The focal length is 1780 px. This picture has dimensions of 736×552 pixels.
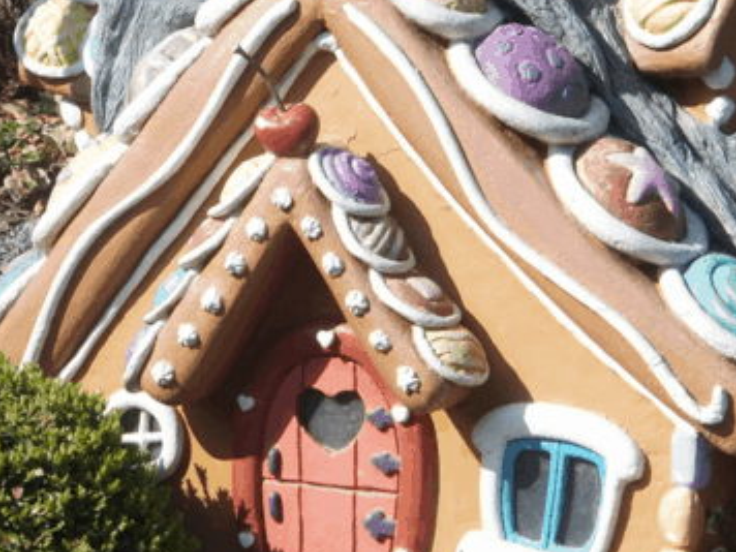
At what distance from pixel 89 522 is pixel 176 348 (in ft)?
2.16

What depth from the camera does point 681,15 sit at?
5615mm

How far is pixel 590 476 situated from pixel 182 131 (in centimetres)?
169

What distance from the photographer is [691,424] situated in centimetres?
535

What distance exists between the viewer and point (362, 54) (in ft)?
18.1

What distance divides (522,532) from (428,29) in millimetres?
1615

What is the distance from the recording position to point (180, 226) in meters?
5.82

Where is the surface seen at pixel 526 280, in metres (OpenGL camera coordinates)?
(0.49, -0.01, -5.47)

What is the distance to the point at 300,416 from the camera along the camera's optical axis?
19.2 feet

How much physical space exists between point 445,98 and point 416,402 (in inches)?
37.0

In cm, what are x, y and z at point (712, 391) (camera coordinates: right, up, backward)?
(102, -34, -525)

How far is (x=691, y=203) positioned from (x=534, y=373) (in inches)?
29.8

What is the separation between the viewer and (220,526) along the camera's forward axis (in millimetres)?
6010

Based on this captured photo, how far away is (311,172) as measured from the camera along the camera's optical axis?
5.39 metres

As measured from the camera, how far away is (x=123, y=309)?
5.98 m

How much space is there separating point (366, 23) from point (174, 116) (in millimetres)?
709

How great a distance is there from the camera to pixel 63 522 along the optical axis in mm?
5116

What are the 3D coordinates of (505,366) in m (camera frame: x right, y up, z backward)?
(0.43, -0.29, -5.57)
